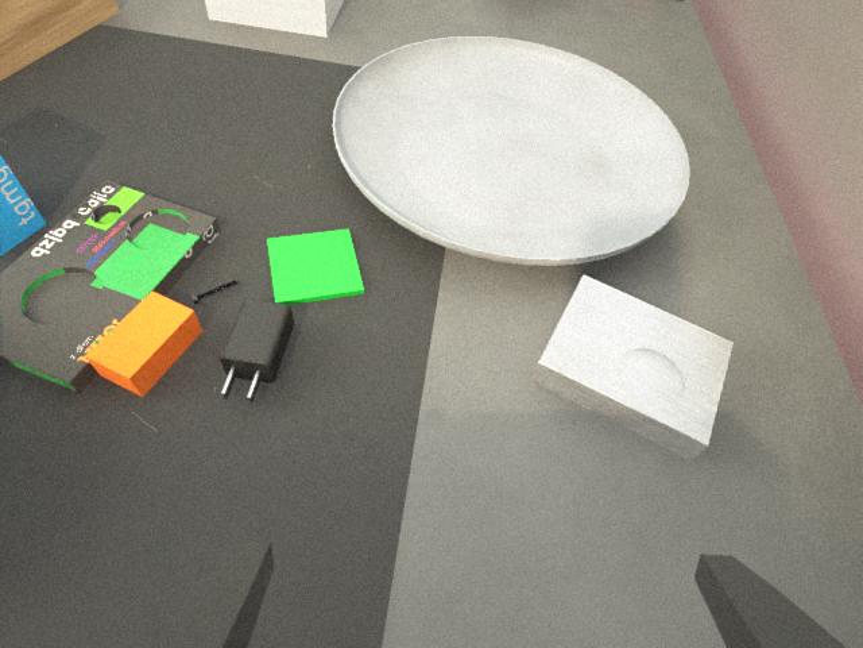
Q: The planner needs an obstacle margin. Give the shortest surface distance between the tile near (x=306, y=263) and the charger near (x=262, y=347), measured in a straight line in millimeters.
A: Roughly 12 mm
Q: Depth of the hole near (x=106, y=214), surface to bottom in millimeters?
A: Roughly 6 mm
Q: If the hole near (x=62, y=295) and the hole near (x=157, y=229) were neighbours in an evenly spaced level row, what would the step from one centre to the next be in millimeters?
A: Roughly 63 mm
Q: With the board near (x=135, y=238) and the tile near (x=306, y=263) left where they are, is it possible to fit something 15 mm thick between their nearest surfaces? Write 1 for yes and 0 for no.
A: 1
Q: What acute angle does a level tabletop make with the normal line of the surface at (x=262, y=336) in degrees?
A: Roughly 90°
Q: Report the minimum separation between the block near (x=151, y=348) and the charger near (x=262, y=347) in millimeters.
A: Roughly 22 mm
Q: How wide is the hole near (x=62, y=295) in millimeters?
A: Roughly 39 mm
